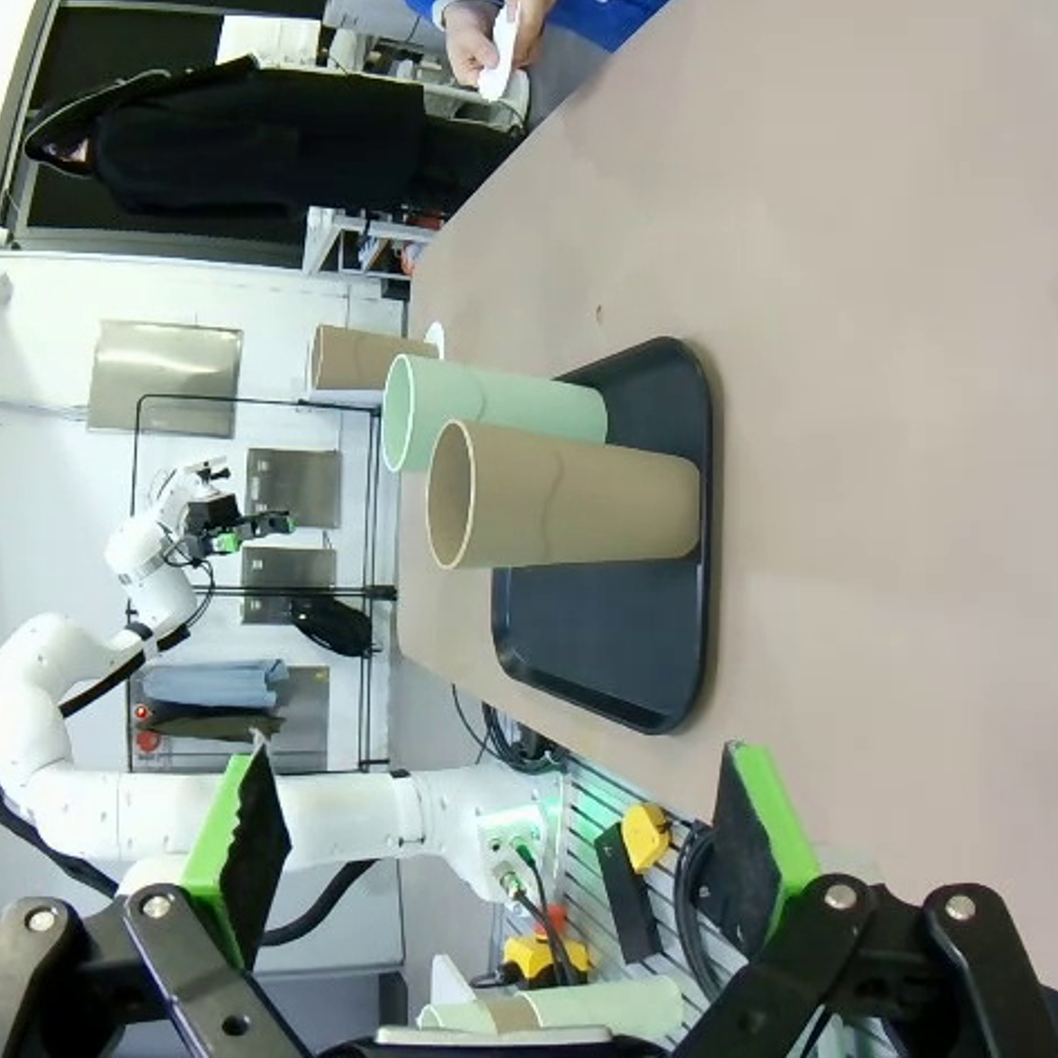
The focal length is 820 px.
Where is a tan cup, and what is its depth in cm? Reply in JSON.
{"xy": [514, 496], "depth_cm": 43.2}
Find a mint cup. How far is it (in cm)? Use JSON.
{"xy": [429, 391], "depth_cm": 54.6}
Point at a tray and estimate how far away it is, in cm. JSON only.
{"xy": [615, 637], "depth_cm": 59.3}
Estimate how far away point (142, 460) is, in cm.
397.7
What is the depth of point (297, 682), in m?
4.24
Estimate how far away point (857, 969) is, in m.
0.09
